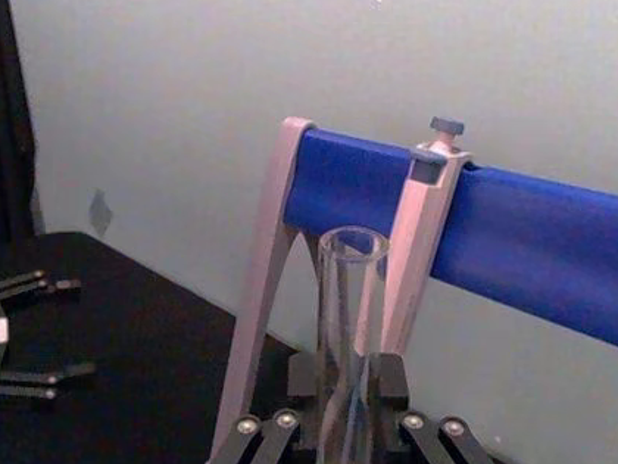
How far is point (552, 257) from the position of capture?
0.29 metres

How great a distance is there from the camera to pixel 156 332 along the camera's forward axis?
641mm

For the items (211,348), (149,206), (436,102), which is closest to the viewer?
(436,102)

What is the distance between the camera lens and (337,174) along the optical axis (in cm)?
37.5

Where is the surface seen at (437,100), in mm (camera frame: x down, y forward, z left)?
(-100, 435, -98)

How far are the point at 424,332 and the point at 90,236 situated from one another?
571mm

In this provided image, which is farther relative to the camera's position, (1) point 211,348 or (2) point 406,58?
(1) point 211,348

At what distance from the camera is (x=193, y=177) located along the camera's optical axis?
0.67 m

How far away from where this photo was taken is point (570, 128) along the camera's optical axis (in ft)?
1.23

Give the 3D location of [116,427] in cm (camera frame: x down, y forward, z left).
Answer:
(16.3, 50.0, 16.1)

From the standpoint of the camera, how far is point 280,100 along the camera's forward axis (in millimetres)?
547

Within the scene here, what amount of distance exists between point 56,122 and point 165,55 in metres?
0.30

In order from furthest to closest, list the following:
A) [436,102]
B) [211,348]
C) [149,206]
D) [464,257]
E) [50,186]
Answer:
[50,186]
[149,206]
[211,348]
[436,102]
[464,257]

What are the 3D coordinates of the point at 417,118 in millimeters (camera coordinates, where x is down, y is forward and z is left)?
(-90, 451, -86)

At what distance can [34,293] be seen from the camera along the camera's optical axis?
426 mm

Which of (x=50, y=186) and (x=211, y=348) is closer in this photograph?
(x=211, y=348)

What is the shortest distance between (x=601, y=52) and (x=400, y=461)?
12.29 inches

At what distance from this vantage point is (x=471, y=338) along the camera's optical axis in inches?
18.66

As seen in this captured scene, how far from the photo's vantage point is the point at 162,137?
69.3 centimetres

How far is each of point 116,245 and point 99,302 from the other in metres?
0.16

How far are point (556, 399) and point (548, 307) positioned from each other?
0.607 feet

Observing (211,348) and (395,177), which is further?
(211,348)
